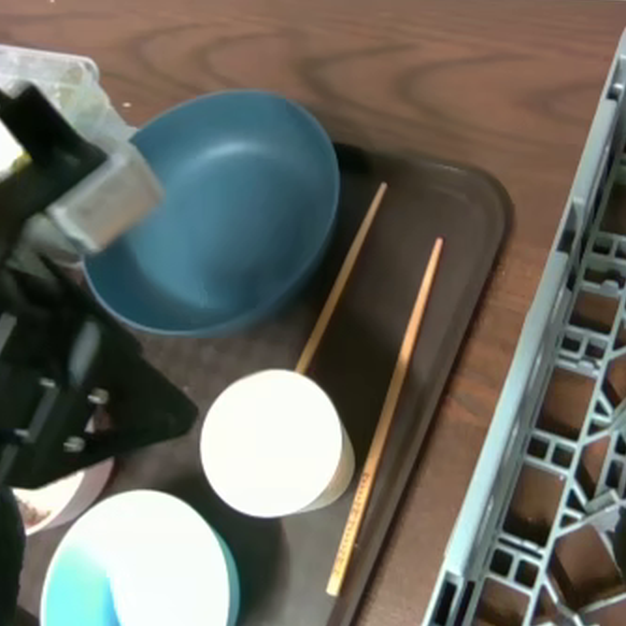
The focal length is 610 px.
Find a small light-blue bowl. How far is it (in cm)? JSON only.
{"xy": [213, 260], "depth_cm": 47.2}
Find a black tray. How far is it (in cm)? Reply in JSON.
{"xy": [447, 202], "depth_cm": 43.4}
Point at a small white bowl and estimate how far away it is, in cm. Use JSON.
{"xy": [60, 511], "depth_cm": 39.2}
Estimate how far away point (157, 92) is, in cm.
56.7
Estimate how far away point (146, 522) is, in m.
0.365
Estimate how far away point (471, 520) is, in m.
0.262
